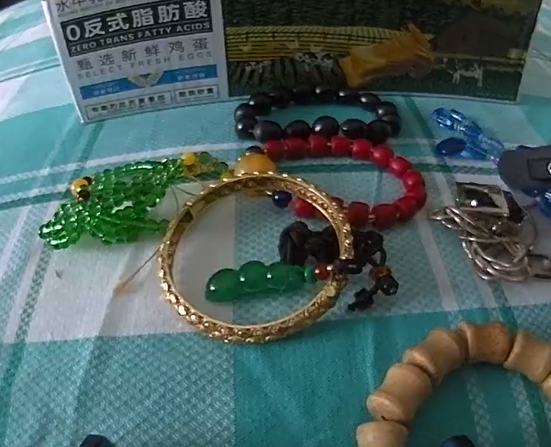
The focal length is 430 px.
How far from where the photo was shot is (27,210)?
0.594 feet

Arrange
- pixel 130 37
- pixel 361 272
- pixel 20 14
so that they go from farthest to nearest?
pixel 20 14, pixel 130 37, pixel 361 272

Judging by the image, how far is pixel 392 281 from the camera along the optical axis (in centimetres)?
13.5

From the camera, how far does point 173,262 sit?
0.15m

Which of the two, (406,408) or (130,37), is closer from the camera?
(406,408)

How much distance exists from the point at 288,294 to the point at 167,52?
147 mm

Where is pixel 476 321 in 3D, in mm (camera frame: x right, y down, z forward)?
(70, 31, 136)

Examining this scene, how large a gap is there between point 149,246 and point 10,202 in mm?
89

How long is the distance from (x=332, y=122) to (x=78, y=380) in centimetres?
15.2

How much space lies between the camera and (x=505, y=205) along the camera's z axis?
16.5cm

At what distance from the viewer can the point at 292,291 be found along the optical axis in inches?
5.62

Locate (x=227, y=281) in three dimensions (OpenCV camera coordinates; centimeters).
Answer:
(-1.6, 1.9, 14.1)

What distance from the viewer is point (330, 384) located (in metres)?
0.12

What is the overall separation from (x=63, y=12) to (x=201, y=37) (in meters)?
0.07

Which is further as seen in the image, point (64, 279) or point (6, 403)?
point (64, 279)

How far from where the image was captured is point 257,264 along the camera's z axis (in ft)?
0.47

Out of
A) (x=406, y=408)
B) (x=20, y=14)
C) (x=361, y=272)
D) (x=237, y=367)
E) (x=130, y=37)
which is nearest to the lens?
(x=406, y=408)

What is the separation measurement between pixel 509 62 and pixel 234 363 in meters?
0.24

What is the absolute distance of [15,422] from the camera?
109 mm

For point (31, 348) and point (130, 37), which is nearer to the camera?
point (31, 348)

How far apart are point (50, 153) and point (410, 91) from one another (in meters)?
0.21

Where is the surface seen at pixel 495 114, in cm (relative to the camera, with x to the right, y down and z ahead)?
(13.3, -7.4, 23.9)

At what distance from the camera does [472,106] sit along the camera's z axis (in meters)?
0.24
